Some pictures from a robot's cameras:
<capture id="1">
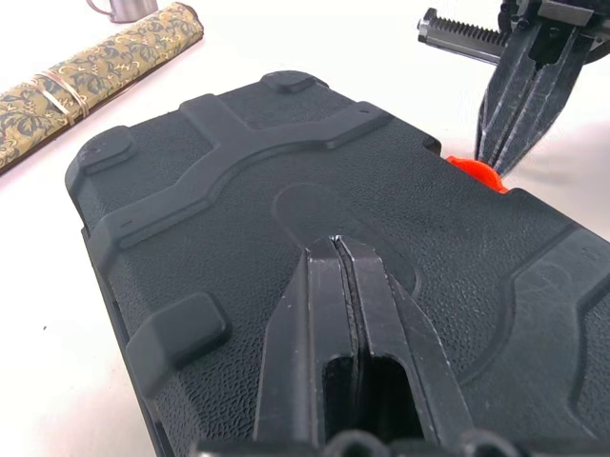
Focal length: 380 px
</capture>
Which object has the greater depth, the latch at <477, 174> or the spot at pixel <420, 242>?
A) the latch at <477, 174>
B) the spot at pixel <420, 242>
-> A) the latch at <477, 174>
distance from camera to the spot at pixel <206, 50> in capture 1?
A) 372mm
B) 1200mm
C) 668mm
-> A) 372mm
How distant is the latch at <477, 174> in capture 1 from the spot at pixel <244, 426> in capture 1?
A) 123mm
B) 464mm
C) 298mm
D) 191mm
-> A) 123mm
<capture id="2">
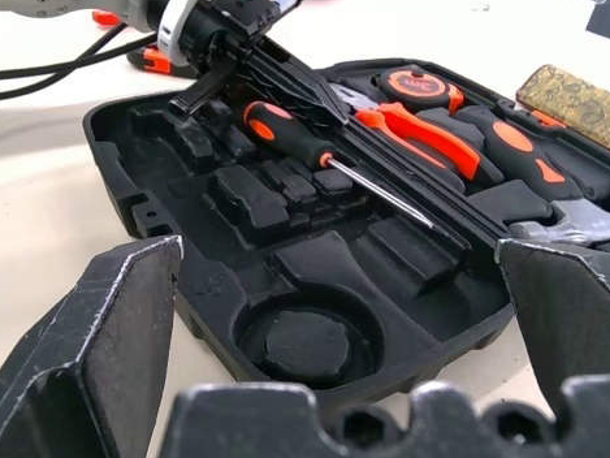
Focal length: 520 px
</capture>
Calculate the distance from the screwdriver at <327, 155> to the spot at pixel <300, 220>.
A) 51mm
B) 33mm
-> A) 51mm
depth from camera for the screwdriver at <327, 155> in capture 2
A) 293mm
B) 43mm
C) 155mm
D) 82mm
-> A) 293mm
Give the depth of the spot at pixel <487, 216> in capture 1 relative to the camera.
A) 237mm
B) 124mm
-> B) 124mm
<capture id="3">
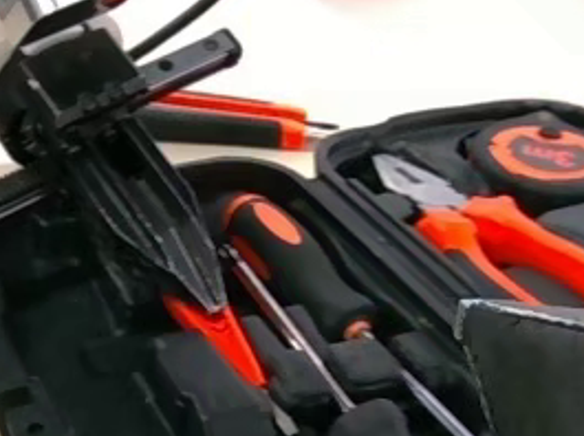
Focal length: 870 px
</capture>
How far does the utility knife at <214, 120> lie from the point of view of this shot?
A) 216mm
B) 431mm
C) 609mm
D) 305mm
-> B) 431mm
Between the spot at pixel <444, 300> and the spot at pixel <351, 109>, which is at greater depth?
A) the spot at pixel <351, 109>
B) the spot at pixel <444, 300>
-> A) the spot at pixel <351, 109>
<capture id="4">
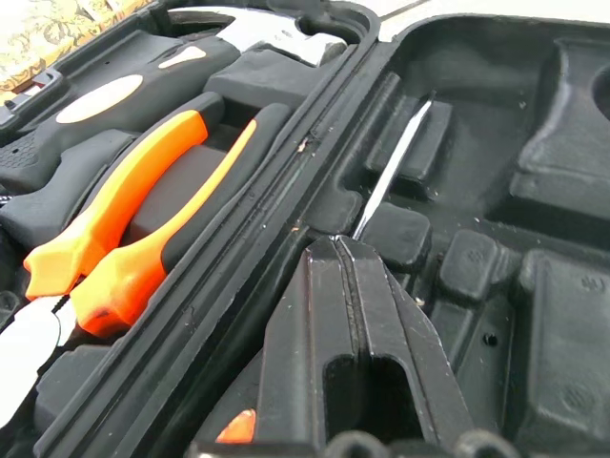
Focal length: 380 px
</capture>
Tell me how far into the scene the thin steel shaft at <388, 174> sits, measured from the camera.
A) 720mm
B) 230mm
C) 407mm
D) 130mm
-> D) 130mm
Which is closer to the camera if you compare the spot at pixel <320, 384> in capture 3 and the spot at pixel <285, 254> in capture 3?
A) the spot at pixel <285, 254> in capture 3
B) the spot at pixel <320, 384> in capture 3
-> B) the spot at pixel <320, 384> in capture 3
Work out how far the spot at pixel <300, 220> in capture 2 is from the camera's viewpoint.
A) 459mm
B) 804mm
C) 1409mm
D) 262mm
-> D) 262mm
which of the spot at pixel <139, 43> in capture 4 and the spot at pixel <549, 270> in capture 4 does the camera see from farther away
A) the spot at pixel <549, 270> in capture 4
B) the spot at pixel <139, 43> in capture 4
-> B) the spot at pixel <139, 43> in capture 4
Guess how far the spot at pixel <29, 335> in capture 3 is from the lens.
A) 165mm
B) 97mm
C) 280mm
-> C) 280mm
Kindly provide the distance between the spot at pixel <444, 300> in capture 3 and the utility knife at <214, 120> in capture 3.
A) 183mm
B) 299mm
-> A) 183mm
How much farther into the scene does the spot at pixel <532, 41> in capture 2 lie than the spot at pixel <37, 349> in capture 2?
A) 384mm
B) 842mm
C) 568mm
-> C) 568mm
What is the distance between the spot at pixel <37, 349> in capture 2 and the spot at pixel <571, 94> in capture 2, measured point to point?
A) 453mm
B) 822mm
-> A) 453mm
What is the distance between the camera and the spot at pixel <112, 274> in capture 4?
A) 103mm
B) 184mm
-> A) 103mm
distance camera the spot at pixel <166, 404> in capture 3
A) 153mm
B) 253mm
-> B) 253mm
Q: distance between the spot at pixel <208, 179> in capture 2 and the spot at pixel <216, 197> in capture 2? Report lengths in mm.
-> 13mm.
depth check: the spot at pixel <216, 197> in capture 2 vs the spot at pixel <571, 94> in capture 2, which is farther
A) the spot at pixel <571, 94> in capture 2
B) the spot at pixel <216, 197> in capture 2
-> A) the spot at pixel <571, 94> in capture 2
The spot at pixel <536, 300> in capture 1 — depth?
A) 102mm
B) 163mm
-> A) 102mm
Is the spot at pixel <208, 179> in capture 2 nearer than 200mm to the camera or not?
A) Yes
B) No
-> B) No
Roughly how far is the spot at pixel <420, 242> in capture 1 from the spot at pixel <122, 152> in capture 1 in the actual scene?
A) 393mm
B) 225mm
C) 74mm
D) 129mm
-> D) 129mm
